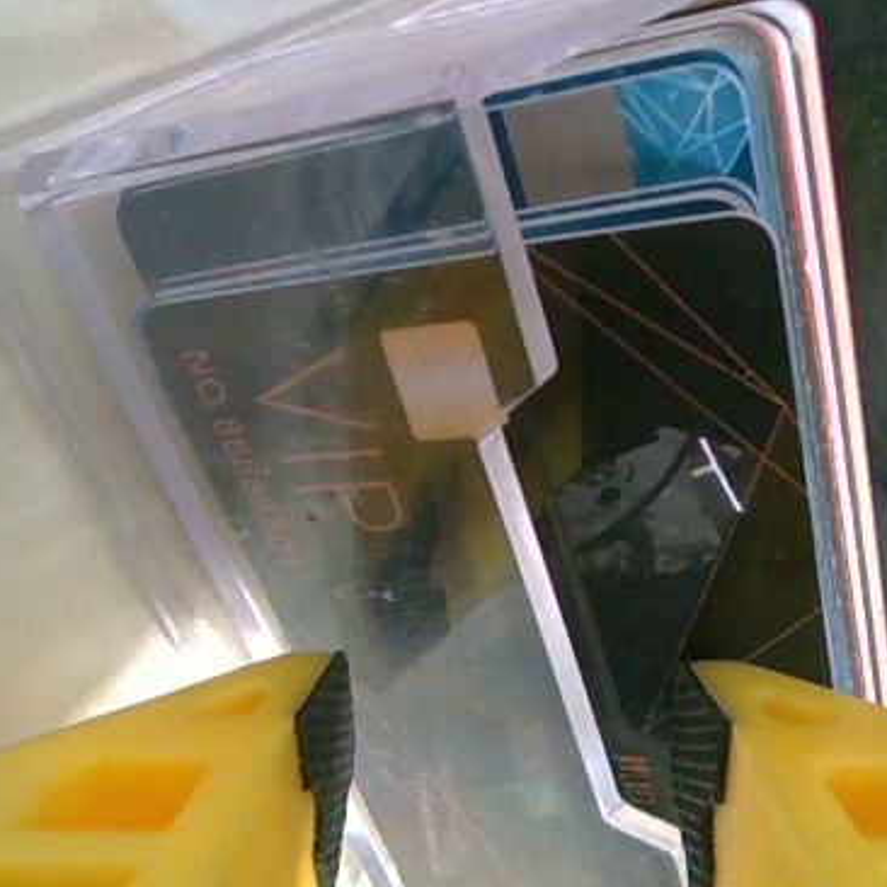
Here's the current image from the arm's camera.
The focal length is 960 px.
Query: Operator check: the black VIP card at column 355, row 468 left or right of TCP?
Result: For the black VIP card at column 355, row 468, it's left.
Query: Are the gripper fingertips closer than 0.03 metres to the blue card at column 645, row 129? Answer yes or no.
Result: No
